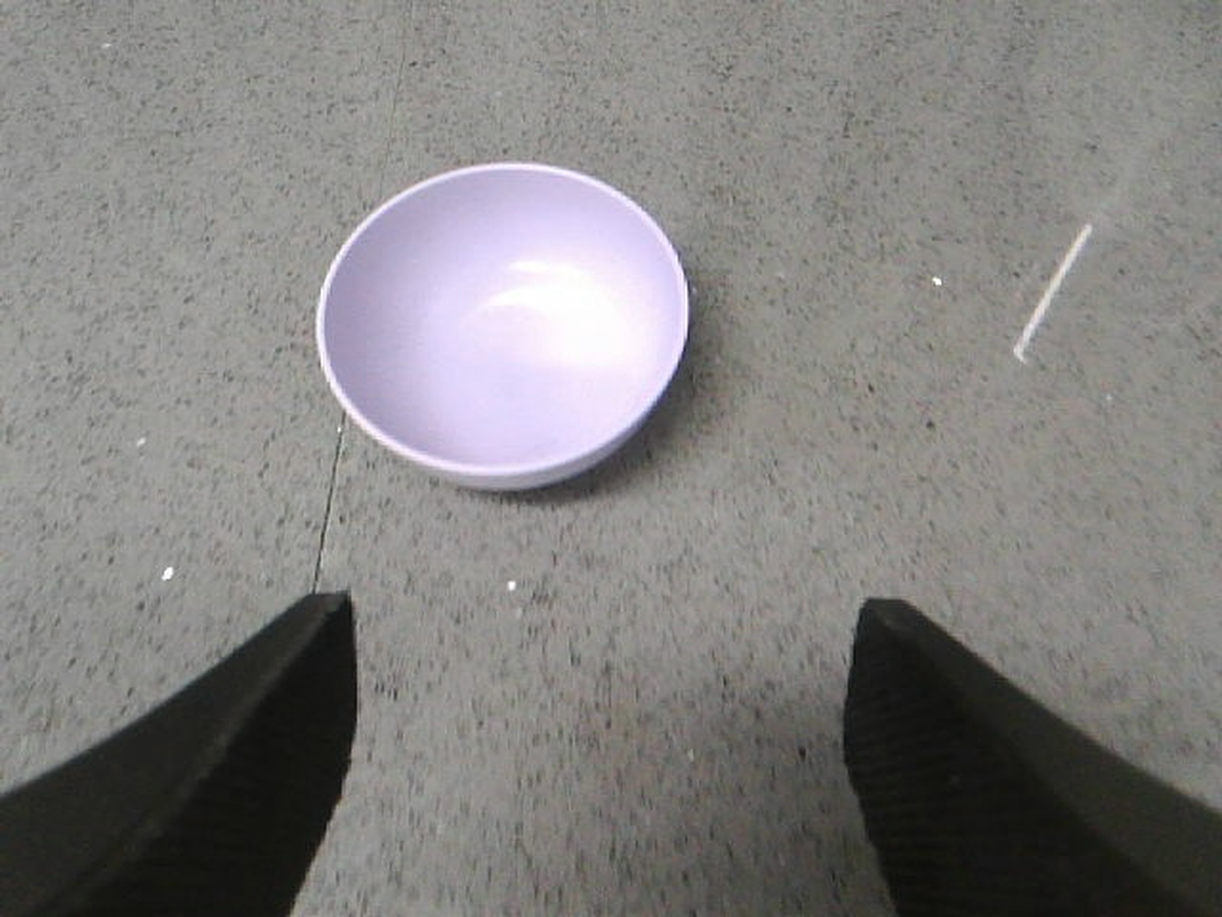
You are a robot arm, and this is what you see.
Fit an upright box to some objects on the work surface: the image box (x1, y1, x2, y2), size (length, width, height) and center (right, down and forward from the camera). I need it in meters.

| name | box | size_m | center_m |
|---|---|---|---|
| light purple bowl | [317, 164, 687, 489] | [0.130, 0.127, 0.058] | [-0.038, -0.043, 0.363] |

